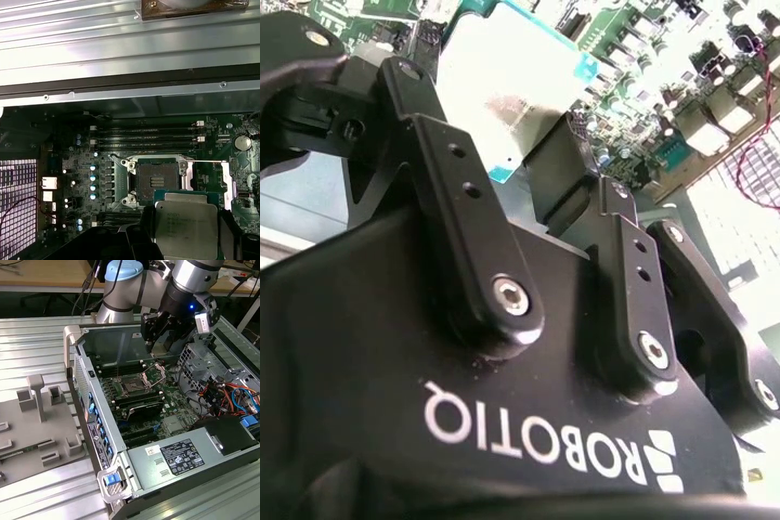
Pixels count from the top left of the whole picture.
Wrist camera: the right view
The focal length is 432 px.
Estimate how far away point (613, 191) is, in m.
0.14
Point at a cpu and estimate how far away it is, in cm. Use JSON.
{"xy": [499, 88], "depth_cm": 14.6}
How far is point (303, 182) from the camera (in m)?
0.21
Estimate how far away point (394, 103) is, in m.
0.11
